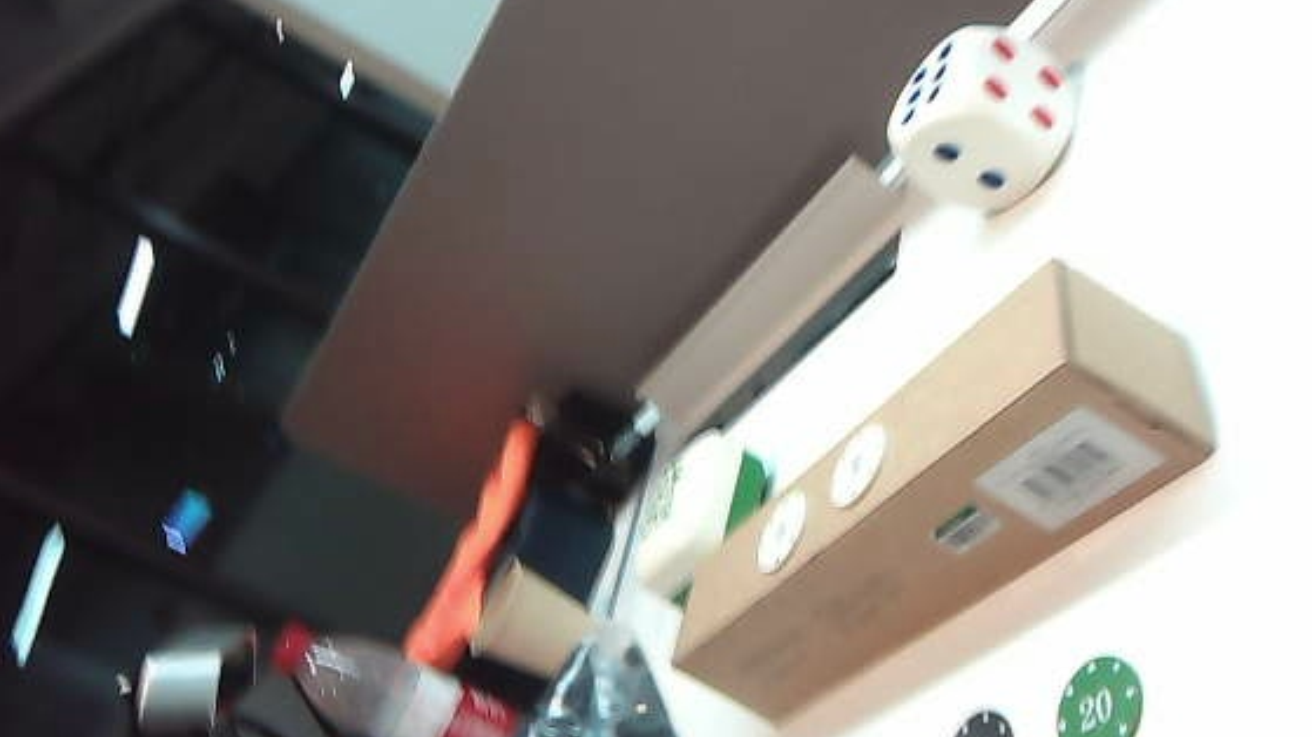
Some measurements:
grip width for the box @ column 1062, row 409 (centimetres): 8.8
